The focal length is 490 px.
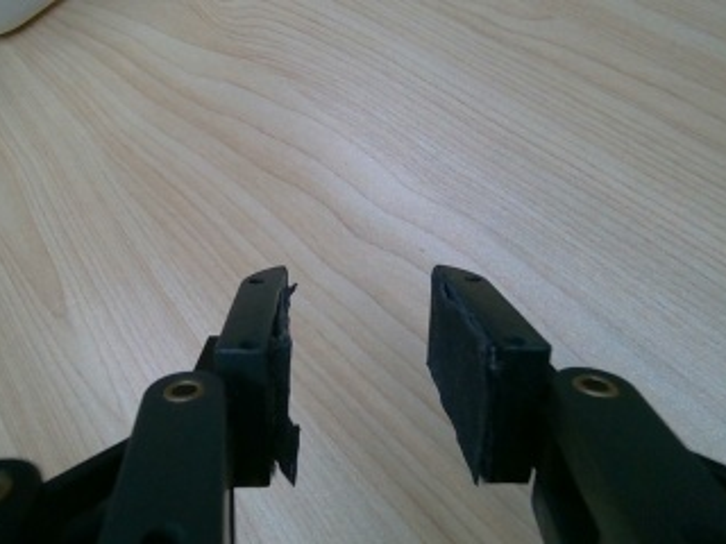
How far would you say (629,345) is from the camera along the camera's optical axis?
158 mm

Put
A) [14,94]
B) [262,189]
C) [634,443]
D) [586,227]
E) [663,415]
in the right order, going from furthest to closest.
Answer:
[14,94] > [262,189] > [586,227] > [663,415] > [634,443]

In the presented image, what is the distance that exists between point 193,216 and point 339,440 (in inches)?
4.20

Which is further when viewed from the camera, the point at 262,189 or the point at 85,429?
the point at 262,189

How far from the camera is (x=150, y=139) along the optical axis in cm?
21.8

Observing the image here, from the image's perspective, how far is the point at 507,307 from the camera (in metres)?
0.088

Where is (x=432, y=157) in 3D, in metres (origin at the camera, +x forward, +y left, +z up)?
(0.195, -0.026, 0.045)

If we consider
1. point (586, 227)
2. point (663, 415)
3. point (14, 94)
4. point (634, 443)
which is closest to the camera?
point (634, 443)

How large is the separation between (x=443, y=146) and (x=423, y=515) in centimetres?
13.1

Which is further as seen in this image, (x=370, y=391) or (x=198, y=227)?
(x=198, y=227)

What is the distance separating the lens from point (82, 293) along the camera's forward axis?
188mm

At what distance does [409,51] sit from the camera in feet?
0.719

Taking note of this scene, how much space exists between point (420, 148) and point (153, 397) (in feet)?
0.509

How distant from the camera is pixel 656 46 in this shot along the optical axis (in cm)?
20.3

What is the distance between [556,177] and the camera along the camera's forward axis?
7.27 inches

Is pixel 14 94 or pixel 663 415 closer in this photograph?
pixel 663 415

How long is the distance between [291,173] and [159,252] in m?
0.062

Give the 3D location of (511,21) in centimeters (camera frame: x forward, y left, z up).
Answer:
(21.8, -6.4, 10.8)

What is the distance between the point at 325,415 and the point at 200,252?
0.081 m

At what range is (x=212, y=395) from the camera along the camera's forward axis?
0.068 m

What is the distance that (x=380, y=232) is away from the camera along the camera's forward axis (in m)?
0.184

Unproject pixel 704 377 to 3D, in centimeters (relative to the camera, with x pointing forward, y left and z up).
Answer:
(15.2, -9.9, -3.1)

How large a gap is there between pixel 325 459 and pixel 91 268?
12.3cm
